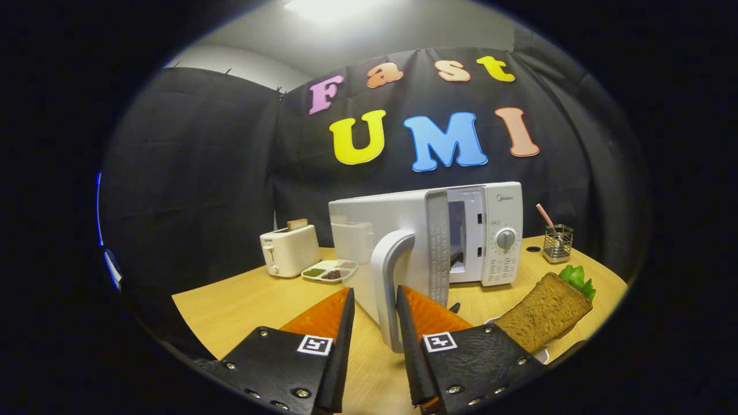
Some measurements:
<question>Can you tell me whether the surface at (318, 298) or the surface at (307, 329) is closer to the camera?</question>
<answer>the surface at (307, 329)</answer>
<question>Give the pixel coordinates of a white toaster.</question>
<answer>(288, 250)</answer>
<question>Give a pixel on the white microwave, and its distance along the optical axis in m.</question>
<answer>(500, 199), 0.286 m</answer>
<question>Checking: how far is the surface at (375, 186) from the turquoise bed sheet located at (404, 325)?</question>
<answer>I don't see the turquoise bed sheet anywhere in the frame.</answer>
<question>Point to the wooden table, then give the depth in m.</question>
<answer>(230, 306), 0.315 m</answer>
